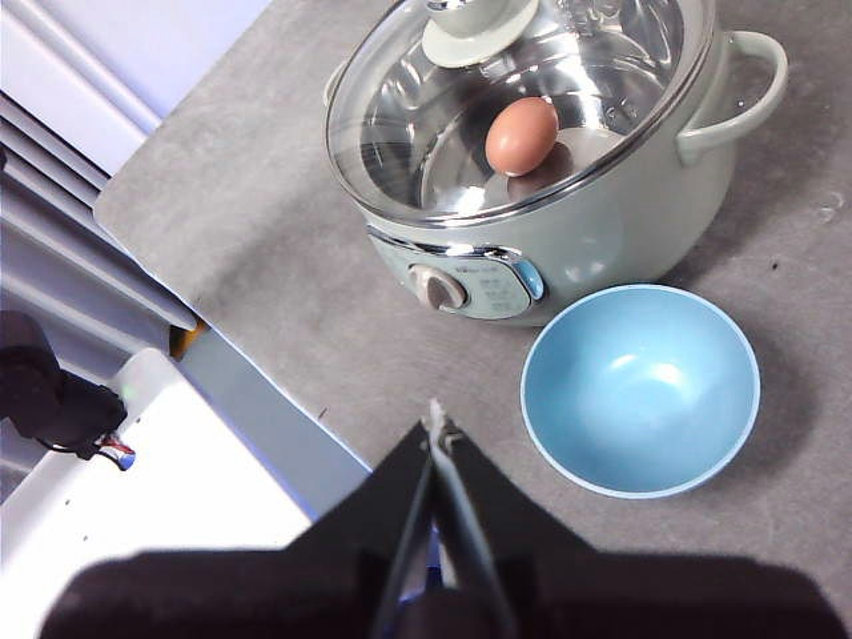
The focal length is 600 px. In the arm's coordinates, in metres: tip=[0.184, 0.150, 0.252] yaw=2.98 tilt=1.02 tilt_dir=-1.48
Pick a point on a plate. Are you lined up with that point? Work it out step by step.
Plate: pixel (639, 389)
Spot straight below the gripper: (607, 610)
Offset right in the picture: about 0.039 m
Offset up in the picture: about 0.117 m
Picture right, in the arm's axes = (cos(yaw), sin(yaw)) = (cos(2.98), sin(2.98)) = (-0.987, 0.161)
Picture up, in the arm's axes = (-sin(yaw), cos(yaw)) = (-0.161, -0.987)
Move = offset right * picture right + offset up * picture up = 0.039 * (-0.987, 0.161) + 0.117 * (-0.161, -0.987) = (-0.057, -0.109) m
New position = tip + move = (0.184, 0.150) + (-0.057, -0.109) = (0.127, 0.041) m
Length of the move = sqrt((-0.057)^2 + (-0.109)^2) = 0.123 m
Lined up (within 0.02 m)? 0.123 >= 0.02, so no
